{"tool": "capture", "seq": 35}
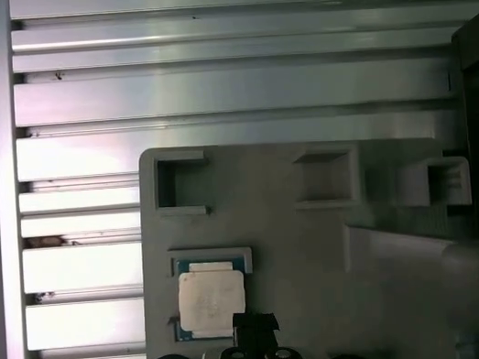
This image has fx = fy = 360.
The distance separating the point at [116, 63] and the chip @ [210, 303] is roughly 183 millimeters.
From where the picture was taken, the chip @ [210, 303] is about 234 millimeters away.
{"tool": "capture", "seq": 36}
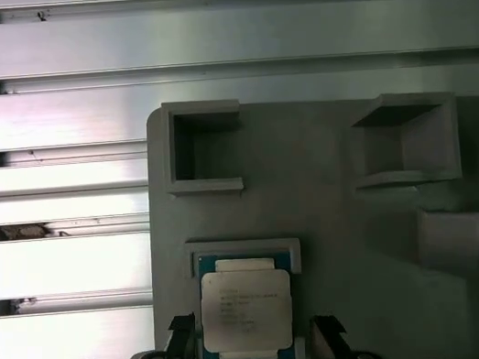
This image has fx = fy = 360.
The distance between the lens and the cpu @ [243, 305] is 172 millimeters.
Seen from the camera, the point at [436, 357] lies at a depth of 187 millimeters.
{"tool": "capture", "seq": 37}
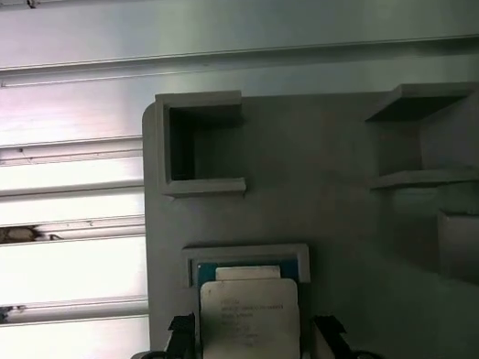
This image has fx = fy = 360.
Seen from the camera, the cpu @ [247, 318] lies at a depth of 156 millimeters.
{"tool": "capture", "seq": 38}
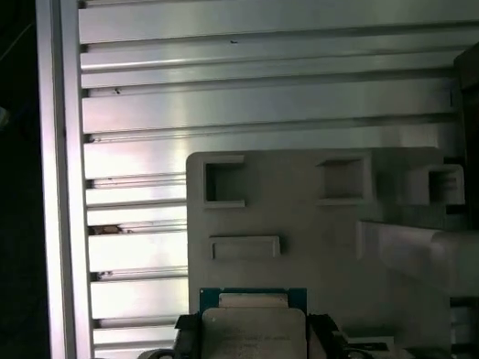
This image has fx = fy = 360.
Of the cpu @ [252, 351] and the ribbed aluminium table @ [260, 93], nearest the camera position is the cpu.
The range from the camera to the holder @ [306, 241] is 302 millimeters.
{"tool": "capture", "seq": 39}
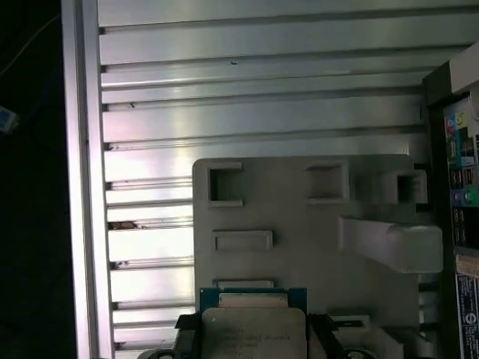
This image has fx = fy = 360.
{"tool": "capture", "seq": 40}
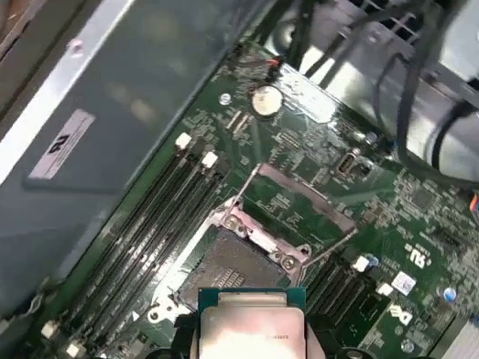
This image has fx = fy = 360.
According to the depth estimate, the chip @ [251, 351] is 141 millimeters from the camera.
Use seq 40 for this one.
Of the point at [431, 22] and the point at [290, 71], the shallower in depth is the point at [431, 22].
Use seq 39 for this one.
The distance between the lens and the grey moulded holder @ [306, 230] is 353 millimeters.
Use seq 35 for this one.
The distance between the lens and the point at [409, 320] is 254 millimeters.
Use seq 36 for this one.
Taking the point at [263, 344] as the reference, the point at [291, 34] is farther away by 31 millimeters.
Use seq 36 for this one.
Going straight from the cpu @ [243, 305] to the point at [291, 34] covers 147 millimeters.
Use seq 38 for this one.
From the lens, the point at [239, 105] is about 314 millimeters away.
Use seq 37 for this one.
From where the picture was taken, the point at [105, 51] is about 184 millimeters away.
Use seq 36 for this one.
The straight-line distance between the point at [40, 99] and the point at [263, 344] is 174 millimeters.
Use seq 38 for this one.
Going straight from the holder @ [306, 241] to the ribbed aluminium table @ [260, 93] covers 132 millimeters.
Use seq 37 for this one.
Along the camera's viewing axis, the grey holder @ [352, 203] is 175 millimeters out.
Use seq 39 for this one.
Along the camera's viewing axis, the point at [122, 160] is 361 millimeters out.
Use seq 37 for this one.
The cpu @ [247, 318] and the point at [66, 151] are 121 millimeters apart.
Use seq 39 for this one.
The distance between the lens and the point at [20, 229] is 1152 millimeters.
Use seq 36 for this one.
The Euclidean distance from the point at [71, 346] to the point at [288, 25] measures 211 millimeters.
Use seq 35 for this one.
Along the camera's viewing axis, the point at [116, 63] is 264 millimeters out.
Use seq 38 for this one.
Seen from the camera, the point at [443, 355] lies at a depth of 296 millimeters.
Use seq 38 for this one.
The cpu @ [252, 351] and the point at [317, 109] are 225 millimeters apart.
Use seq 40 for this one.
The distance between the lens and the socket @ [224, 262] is 239 millimeters.
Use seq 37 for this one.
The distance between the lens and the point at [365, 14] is 188 millimeters.
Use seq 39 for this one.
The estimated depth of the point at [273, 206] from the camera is 353 millimeters.
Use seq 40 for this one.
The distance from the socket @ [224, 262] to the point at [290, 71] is 137 millimeters.
